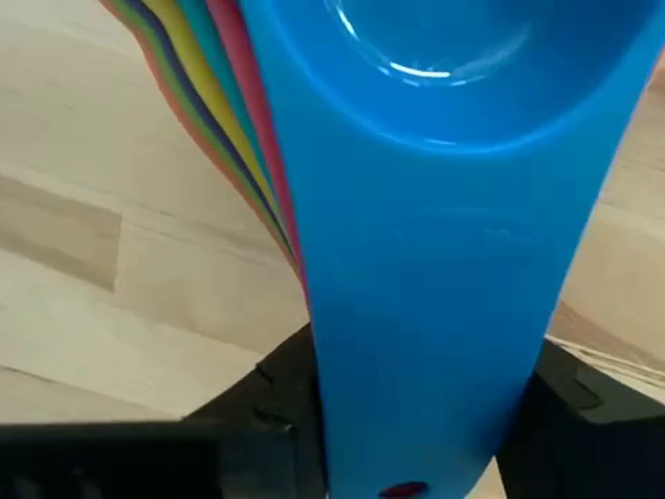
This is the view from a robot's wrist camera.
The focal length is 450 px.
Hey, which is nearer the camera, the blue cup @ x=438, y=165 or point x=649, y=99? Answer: the blue cup @ x=438, y=165
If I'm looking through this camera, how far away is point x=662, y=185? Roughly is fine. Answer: 128 millimeters
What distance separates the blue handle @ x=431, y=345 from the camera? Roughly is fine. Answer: 68 millimeters
